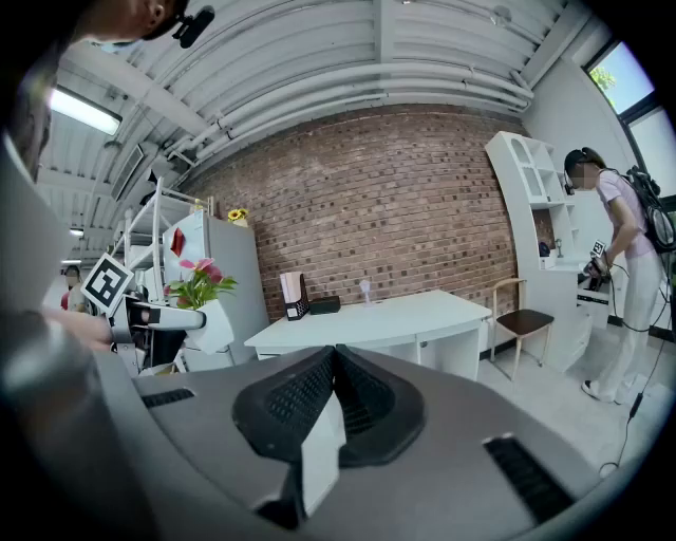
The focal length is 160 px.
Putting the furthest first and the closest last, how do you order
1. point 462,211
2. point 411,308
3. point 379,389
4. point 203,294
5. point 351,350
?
point 462,211
point 411,308
point 203,294
point 351,350
point 379,389

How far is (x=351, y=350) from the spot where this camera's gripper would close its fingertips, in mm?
18

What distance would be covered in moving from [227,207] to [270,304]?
1100mm

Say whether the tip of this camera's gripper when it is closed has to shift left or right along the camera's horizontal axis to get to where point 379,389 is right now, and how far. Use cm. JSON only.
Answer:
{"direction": "right", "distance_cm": 2.5}

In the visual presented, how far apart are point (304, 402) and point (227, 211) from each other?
1860mm

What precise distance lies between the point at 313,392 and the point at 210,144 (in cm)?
217.6

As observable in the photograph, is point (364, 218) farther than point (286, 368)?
Yes

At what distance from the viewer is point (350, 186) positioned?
3.958 feet

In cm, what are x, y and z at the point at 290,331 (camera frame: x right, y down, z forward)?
(-27.7, 35.8, 85.3)

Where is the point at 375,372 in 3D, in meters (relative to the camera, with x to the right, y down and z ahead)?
(0.018, 0.052, 0.070)

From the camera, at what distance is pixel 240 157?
135.4 centimetres

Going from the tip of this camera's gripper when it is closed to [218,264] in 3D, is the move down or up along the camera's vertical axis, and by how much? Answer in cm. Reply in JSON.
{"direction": "up", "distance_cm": 7.7}

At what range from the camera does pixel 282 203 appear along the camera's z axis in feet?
4.255

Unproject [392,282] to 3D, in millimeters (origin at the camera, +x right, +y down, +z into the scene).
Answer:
(406, 108, 1185)

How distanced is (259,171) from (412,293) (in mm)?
1776

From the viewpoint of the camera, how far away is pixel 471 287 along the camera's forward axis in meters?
1.086

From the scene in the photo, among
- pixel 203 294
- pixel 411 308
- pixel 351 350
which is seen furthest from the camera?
pixel 411 308

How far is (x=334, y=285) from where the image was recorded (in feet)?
4.113

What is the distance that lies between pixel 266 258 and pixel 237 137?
1317 mm

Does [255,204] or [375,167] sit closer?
[375,167]

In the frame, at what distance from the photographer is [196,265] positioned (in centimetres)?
20.8

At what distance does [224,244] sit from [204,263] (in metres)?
0.910

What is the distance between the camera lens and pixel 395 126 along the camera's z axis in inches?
44.01

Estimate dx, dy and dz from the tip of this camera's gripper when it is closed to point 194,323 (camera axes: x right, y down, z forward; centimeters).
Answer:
(-19.0, 2.2, 6.0)

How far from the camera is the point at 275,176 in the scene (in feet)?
4.265

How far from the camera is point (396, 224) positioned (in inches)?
45.84

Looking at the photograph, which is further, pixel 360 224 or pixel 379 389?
pixel 360 224
